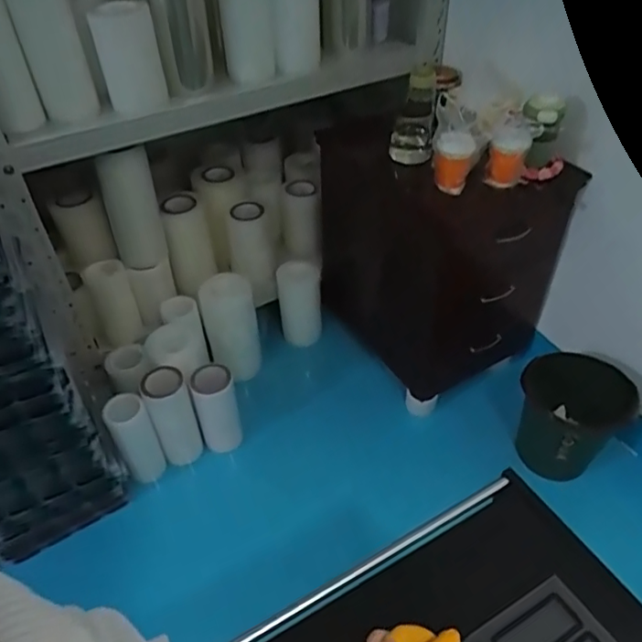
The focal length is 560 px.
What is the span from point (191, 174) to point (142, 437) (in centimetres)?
86.9

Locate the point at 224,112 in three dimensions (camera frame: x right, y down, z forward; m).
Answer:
(-0.242, -0.522, 1.398)

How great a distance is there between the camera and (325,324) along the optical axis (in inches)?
74.46

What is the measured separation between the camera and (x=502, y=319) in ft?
5.194

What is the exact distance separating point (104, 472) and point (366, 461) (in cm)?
77.1

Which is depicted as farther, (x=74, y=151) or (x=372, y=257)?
(x=372, y=257)

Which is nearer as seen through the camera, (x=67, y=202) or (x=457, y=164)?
(x=457, y=164)

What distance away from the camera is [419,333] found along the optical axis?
166.7cm

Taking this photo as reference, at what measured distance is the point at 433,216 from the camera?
1.536m

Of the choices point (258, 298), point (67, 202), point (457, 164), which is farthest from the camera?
point (258, 298)

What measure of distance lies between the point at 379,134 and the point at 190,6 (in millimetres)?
554

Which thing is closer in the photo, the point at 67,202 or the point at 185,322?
the point at 185,322

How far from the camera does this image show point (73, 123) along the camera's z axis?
1.249 m

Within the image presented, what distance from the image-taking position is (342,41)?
1716 millimetres

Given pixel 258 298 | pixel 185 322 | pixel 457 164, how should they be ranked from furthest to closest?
1. pixel 258 298
2. pixel 185 322
3. pixel 457 164

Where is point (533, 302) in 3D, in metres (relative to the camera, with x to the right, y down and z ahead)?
(0.618, -0.054, 1.620)

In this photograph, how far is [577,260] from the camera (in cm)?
156.7

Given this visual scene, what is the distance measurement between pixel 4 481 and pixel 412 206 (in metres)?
1.200

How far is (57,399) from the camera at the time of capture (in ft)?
3.649

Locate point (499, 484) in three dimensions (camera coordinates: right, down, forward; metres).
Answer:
(0.190, 0.173, 0.592)

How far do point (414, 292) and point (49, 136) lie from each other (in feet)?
3.377

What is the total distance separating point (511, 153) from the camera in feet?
4.013

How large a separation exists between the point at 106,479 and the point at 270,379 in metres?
0.664
